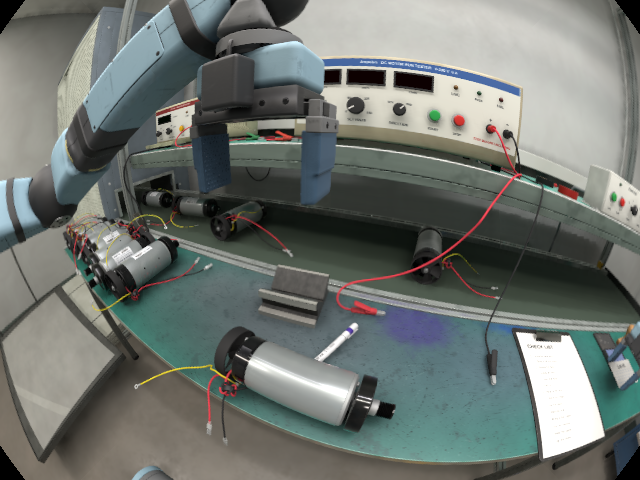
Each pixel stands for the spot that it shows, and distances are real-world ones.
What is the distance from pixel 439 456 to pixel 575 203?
0.532 metres

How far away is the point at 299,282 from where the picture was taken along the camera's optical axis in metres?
0.471

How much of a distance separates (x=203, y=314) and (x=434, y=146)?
0.574m

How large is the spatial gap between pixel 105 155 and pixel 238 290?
389mm

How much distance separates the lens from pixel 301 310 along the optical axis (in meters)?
0.420

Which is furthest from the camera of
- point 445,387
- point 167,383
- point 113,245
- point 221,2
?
point 167,383

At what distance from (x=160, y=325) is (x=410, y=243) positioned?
2.441 feet

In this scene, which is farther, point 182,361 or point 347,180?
point 347,180

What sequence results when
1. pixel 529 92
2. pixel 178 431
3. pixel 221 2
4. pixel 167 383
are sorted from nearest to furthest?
pixel 221 2 → pixel 529 92 → pixel 178 431 → pixel 167 383

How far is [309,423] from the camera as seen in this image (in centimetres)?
24.2

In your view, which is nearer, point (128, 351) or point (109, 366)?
point (109, 366)

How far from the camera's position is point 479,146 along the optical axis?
1.150ft

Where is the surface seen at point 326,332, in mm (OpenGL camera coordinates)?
(12, -170, -398)

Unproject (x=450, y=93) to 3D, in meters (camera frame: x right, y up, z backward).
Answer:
(0.251, 0.282, -0.327)

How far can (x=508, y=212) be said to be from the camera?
2.559 feet

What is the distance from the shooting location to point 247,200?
1.026 m

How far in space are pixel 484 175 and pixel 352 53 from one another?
0.792 m

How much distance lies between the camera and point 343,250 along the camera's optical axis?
674 mm

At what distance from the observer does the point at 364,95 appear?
15.28 inches

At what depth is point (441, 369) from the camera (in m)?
0.312

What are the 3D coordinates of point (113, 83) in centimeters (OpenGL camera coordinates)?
(-18.5, 14.1, -11.0)

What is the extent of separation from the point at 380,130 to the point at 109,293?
764 millimetres

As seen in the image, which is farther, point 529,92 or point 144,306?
point 529,92
